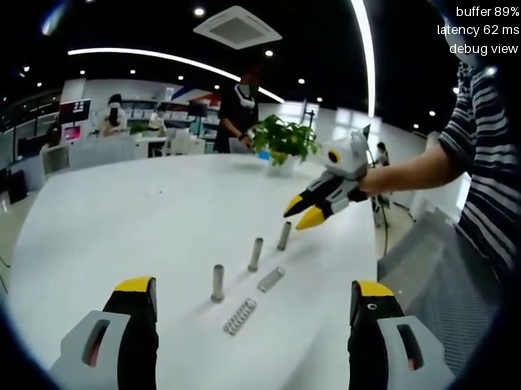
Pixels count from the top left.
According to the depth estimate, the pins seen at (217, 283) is 17.4 cm from the camera.
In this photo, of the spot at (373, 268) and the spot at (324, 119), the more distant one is the spot at (324, 119).
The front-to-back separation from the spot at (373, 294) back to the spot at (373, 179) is 19.2 cm.
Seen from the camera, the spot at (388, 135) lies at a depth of 331.3 cm.
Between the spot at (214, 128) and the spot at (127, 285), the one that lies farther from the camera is the spot at (214, 128).
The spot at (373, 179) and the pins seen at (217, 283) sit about 30.2 cm from each other.
